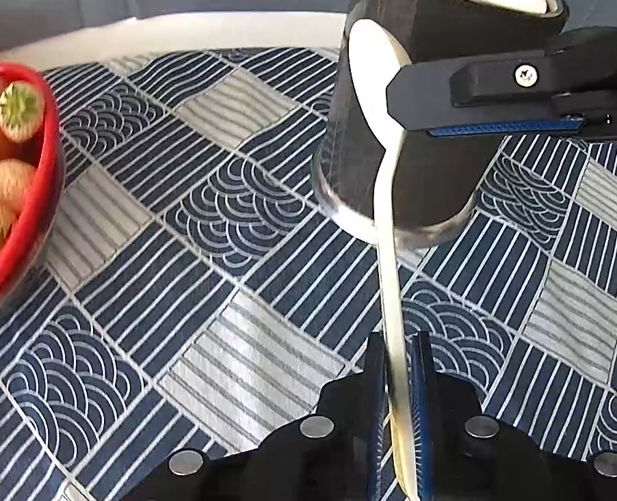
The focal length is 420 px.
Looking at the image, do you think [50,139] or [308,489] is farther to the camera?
[50,139]

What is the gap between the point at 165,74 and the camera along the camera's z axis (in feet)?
1.090

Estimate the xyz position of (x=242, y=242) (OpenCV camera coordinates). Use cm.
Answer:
(-4.0, -0.5, 25.0)

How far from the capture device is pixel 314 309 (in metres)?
0.233

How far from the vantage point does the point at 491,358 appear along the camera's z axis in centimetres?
22.1

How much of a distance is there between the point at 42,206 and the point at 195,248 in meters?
0.098

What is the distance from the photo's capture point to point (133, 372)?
20.6 cm

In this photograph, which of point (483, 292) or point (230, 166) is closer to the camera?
point (483, 292)

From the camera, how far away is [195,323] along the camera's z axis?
8.78 inches

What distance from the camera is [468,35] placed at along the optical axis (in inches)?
5.59

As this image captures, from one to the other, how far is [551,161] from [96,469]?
402 millimetres

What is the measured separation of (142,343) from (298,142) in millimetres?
176

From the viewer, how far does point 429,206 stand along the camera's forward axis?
23.8 cm

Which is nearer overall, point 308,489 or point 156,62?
point 308,489

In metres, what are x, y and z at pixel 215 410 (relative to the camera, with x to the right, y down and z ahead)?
(-0.049, 0.080, 0.199)

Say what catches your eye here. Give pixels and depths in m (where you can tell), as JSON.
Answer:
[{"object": "patterned tablecloth", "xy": [137, 316], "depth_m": 0.223}, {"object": "cup", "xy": [356, 178], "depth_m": 0.237}, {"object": "cream spoon", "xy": [386, 234]}]

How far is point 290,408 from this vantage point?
0.664 feet

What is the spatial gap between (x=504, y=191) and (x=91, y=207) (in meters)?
0.295
